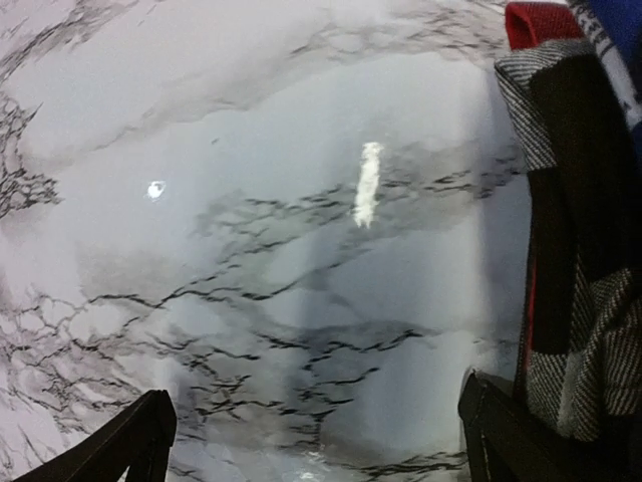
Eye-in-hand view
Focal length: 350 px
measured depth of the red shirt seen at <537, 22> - 6.1 centimetres.
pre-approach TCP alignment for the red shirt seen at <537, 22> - 5.5 centimetres right, 10.9 centimetres up.
